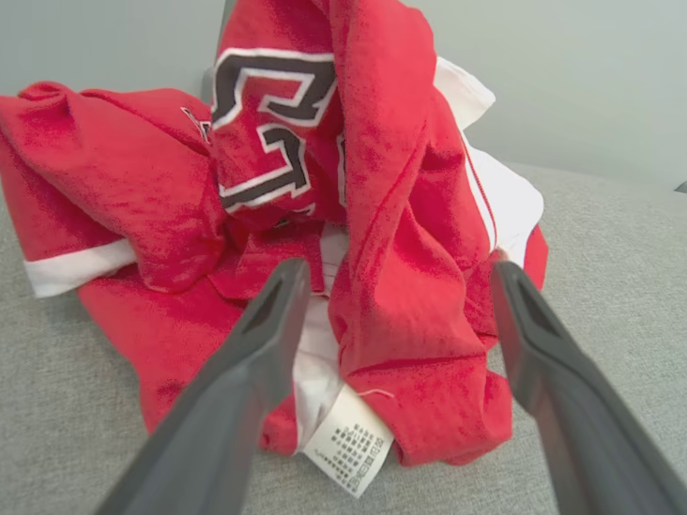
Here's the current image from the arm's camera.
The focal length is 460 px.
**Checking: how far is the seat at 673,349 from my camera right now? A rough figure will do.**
30 cm

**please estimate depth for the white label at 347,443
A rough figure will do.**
16 cm

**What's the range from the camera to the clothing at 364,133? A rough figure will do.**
12 cm

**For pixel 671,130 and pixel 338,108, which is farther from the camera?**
Pixel 671,130

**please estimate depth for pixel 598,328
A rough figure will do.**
29 cm

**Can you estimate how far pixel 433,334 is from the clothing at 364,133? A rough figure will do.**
7 cm

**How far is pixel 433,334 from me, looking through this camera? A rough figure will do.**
15 cm

